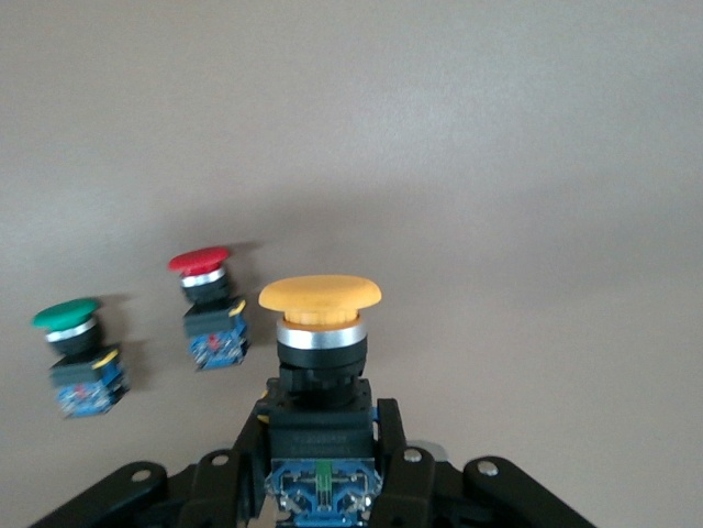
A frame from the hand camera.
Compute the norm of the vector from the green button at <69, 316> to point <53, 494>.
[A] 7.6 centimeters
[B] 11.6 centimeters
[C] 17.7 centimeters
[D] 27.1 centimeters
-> [C]
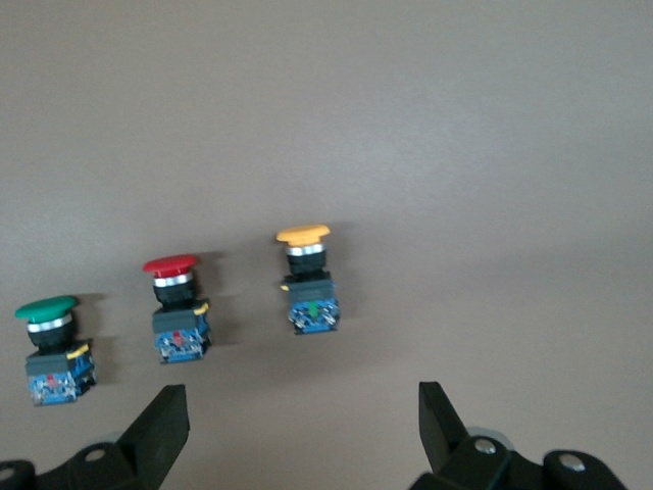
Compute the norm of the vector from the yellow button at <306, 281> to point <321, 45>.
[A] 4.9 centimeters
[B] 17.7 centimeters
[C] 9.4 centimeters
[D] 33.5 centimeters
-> [B]
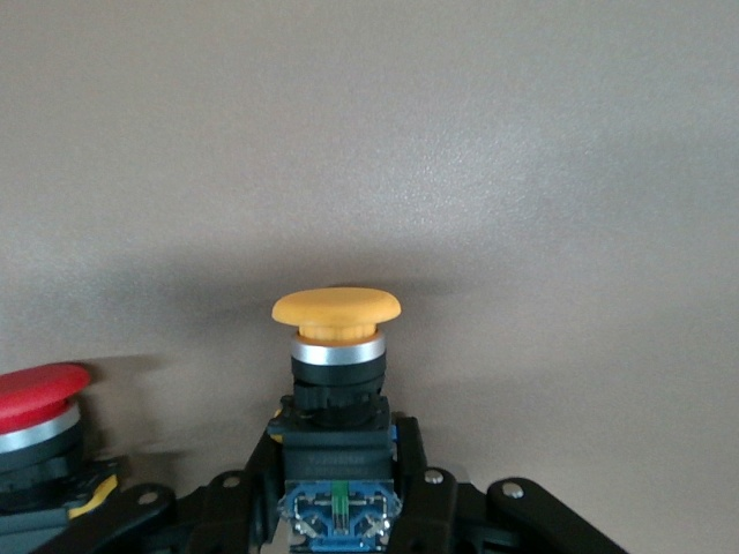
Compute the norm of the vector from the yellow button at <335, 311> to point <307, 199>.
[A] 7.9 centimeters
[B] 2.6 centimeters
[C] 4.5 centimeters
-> [C]
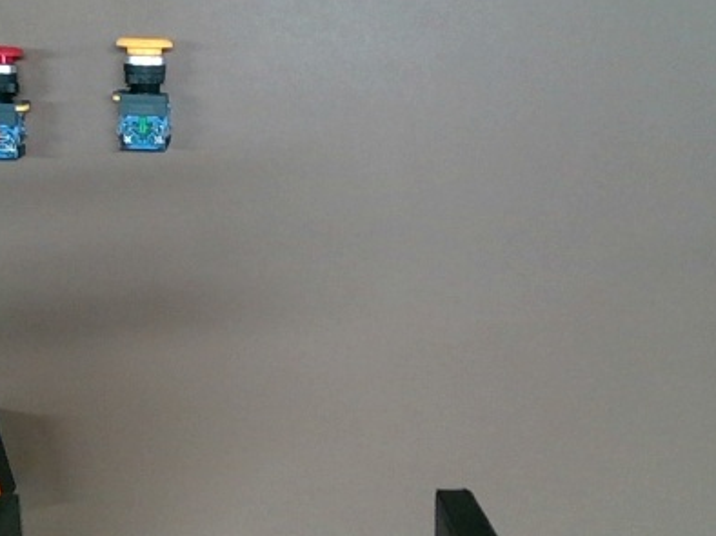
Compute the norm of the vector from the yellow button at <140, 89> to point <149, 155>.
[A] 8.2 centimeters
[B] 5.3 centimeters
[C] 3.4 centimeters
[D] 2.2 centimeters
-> [B]
